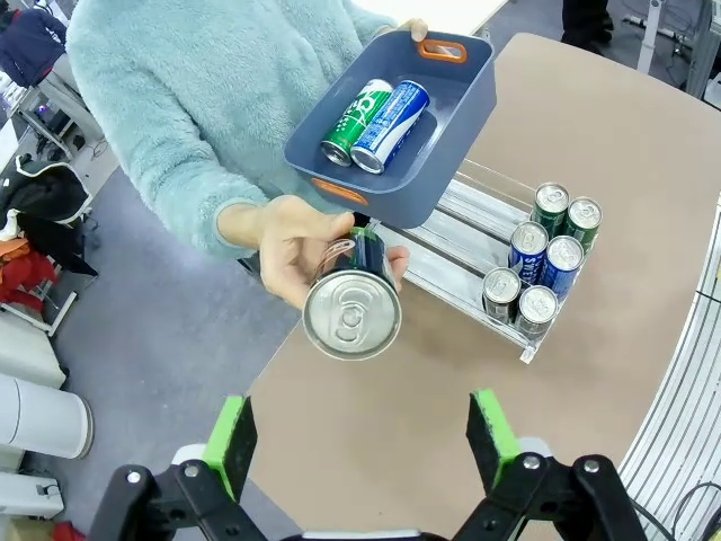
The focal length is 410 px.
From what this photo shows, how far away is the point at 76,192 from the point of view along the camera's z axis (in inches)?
82.88

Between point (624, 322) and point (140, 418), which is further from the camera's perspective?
point (140, 418)

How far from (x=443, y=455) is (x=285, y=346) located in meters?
0.335

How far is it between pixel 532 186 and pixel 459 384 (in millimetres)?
385

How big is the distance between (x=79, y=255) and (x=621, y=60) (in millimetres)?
3522

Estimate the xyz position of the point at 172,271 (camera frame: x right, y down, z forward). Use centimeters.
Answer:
(-104.4, -1.6, 207.9)

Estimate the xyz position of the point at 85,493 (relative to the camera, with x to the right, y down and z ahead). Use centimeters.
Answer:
(-156.9, 124.2, 167.1)

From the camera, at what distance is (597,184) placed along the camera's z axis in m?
0.661

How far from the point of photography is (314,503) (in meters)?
0.592

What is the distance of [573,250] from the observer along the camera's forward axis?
494mm

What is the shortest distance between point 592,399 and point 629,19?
9.032ft

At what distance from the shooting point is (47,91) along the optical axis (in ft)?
7.967

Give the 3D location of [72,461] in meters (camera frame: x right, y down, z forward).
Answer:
(-1.708, 1.108, 1.775)

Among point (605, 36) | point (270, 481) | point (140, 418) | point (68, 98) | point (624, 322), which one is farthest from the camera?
point (68, 98)

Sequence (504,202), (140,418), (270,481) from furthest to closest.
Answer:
1. (140,418)
2. (504,202)
3. (270,481)

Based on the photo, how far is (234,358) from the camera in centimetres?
176.2

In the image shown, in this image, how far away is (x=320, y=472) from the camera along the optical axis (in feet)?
2.008

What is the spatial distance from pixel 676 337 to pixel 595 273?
185mm

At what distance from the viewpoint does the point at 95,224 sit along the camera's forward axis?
2.482 metres

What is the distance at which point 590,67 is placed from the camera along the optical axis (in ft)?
2.523

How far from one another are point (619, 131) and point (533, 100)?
0.199 metres

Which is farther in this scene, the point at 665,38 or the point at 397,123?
the point at 665,38

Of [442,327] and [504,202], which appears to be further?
[504,202]
